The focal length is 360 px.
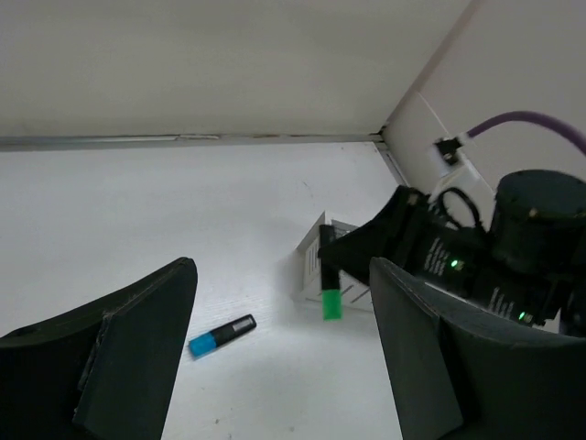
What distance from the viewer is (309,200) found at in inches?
29.84

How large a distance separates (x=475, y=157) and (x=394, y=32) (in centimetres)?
32.0

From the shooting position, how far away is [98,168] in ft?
2.03

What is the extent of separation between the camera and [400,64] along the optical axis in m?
0.80

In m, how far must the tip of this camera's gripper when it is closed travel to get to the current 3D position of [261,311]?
0.46

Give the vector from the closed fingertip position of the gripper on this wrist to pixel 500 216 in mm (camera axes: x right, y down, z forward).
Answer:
(149, -22, 100)

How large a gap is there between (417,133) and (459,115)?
120 millimetres

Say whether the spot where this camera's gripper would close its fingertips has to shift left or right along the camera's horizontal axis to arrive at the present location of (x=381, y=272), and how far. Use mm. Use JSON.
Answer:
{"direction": "right", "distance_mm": 37}

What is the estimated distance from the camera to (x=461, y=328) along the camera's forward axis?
7.3 cm

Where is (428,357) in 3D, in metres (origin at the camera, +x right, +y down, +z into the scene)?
(0.032, 0.032, 0.085)

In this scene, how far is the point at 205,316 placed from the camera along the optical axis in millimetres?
551

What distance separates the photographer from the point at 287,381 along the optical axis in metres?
0.54

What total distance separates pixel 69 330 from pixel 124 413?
2.9cm

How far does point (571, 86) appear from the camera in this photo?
618 millimetres

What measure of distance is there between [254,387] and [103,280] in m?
0.27

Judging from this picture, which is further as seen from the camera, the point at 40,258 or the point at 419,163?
the point at 419,163

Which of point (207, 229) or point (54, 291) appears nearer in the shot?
point (54, 291)

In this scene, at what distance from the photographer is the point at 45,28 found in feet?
1.56

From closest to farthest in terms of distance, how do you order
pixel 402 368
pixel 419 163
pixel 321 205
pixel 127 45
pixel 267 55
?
pixel 402 368 < pixel 127 45 < pixel 267 55 < pixel 321 205 < pixel 419 163

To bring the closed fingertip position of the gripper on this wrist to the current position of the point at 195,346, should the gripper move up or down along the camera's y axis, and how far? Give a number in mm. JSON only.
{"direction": "down", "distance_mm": 156}

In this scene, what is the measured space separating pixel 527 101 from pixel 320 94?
0.41 metres

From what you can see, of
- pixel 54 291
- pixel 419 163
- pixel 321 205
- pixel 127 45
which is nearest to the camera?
pixel 54 291

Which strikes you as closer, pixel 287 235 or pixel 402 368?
pixel 402 368

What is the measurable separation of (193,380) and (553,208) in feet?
1.54

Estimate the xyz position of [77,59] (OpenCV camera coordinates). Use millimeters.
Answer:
(-323, -245, 524)

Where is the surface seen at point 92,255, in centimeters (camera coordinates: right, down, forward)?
(-30.7, 4.5, 53.6)

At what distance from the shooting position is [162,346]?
0.367ft
